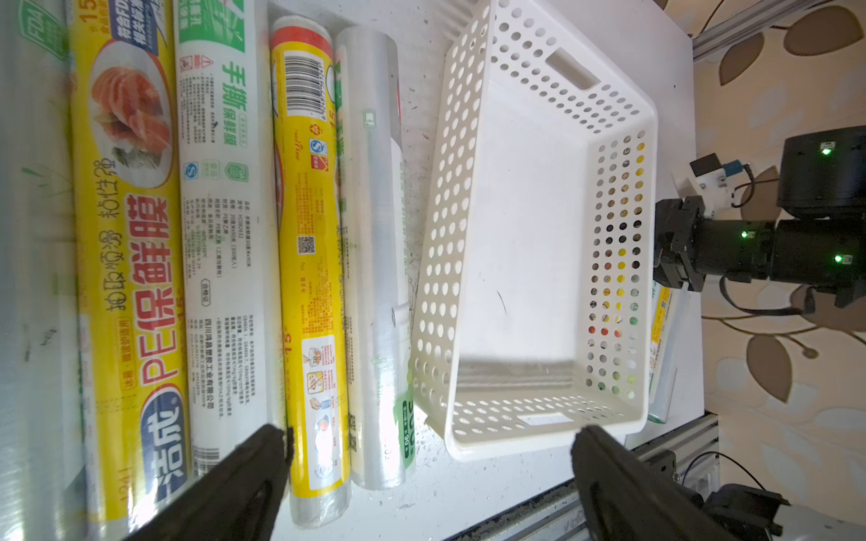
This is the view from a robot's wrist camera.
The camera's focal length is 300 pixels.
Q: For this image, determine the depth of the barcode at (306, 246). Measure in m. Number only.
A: 0.193
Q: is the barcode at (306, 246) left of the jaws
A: Yes
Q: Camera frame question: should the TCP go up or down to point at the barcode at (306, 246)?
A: up
